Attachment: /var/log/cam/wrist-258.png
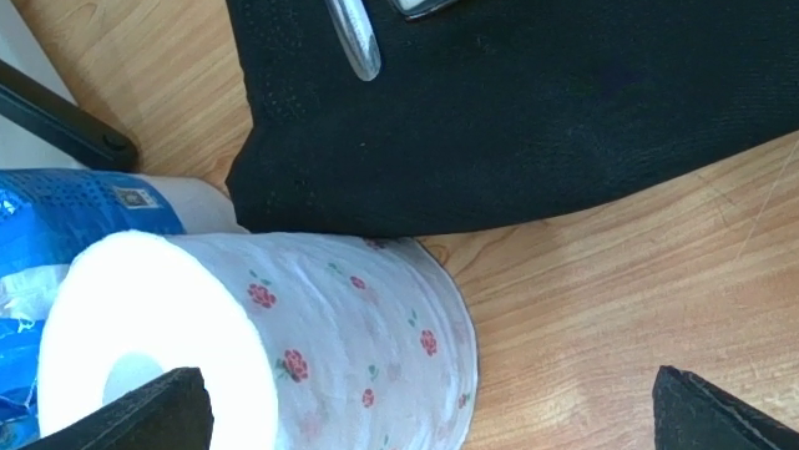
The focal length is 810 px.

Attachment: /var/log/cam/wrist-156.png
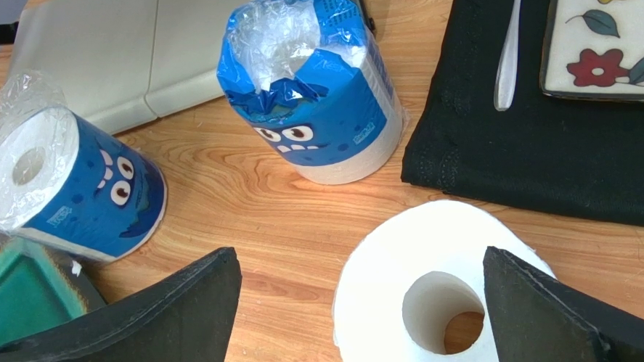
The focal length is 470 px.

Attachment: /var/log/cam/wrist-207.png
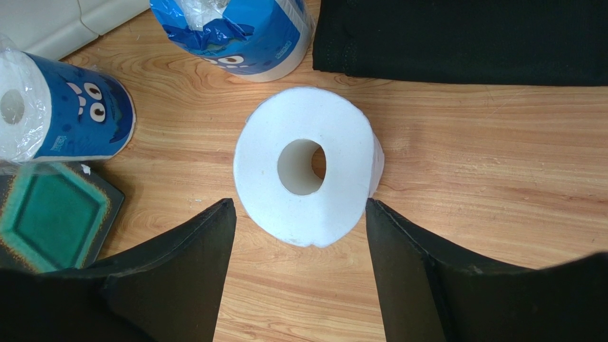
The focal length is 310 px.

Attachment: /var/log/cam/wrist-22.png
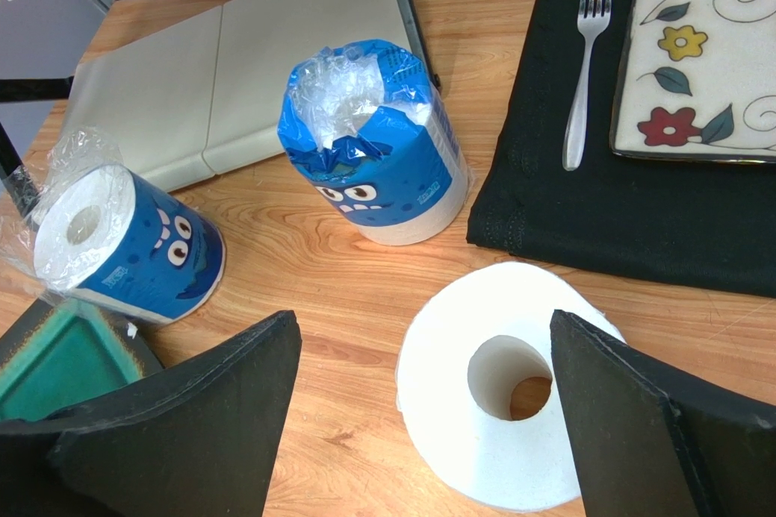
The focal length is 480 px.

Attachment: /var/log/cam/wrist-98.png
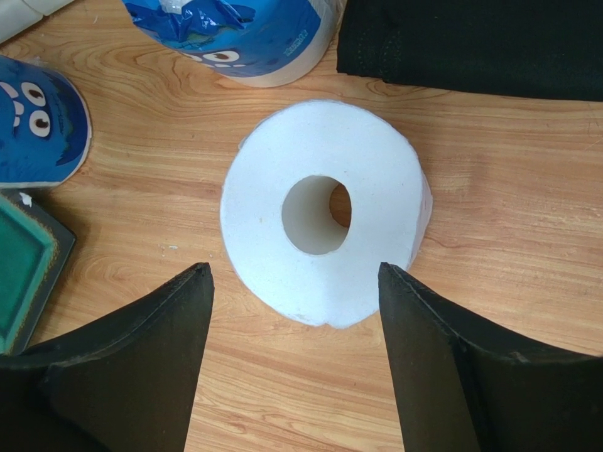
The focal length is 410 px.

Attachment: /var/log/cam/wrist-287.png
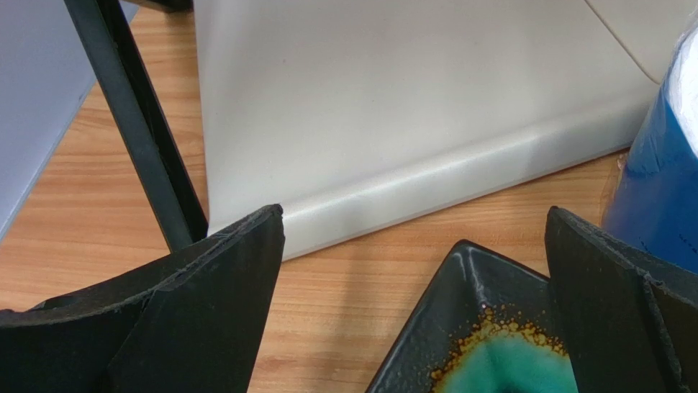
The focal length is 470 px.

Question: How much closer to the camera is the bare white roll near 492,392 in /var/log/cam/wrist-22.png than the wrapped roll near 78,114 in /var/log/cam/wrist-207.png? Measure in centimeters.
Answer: 6.5

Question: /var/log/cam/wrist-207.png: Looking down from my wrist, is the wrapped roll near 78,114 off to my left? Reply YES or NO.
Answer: YES

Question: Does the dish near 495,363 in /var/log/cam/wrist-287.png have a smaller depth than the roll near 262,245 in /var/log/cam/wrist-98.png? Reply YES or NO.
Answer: YES

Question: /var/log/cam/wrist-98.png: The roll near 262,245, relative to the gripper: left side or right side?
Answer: left

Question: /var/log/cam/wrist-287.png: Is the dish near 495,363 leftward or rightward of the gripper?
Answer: right

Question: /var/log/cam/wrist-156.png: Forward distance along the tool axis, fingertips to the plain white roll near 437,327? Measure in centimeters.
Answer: 3.5

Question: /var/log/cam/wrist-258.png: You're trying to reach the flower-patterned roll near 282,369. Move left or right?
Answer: left

